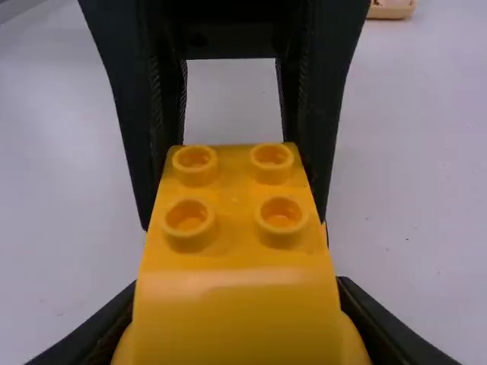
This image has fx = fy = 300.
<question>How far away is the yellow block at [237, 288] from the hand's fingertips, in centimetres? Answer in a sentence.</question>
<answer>From the end effector fingertips to the yellow block at [237, 288] it is 5.3 cm.</answer>
